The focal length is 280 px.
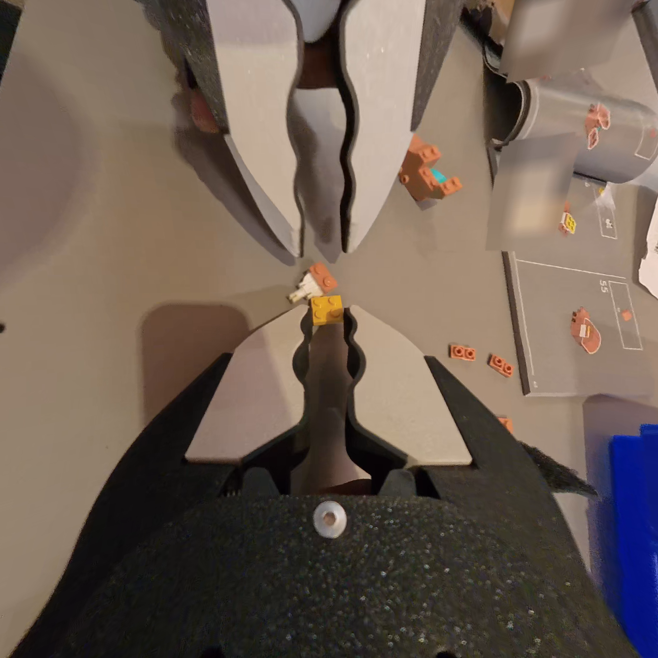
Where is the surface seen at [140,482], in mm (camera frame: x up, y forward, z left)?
(-32, 58, 40)

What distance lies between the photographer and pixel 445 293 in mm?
181

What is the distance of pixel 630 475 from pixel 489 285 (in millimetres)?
146

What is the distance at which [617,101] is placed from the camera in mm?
215

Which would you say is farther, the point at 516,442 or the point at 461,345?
the point at 461,345

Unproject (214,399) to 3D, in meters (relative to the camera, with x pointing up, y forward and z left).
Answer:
(-0.020, 0.078, 0.032)

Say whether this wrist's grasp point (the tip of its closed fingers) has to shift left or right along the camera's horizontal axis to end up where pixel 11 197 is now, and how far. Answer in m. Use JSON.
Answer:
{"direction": "left", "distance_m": 0.144}

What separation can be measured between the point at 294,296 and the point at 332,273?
2.9cm

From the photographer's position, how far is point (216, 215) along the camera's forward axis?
0.15 metres

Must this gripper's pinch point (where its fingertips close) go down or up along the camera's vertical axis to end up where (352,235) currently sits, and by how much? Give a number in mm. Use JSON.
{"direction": "up", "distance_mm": 35}

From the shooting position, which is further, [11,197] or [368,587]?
[11,197]

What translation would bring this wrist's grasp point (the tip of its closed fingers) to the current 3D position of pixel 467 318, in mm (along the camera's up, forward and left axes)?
(-3, 37, -91)

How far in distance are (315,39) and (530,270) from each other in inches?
7.58

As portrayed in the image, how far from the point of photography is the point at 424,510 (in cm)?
5.1

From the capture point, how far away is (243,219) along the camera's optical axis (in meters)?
0.15

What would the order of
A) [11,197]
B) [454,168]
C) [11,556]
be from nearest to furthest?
[11,556] < [11,197] < [454,168]

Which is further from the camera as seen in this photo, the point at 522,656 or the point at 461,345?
the point at 461,345

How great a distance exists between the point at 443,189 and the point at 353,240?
0.08m

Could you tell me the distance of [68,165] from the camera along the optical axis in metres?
0.14

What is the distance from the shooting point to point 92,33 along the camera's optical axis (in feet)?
0.50

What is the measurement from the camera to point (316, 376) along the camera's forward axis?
0.15 m

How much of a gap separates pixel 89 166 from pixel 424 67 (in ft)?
0.52

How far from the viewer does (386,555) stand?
4.5 centimetres

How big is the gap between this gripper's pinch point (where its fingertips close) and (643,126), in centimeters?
28.9

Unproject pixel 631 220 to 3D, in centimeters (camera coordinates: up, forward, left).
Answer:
(9.9, 25.3, -27.7)

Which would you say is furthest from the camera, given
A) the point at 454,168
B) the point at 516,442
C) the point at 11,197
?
the point at 454,168
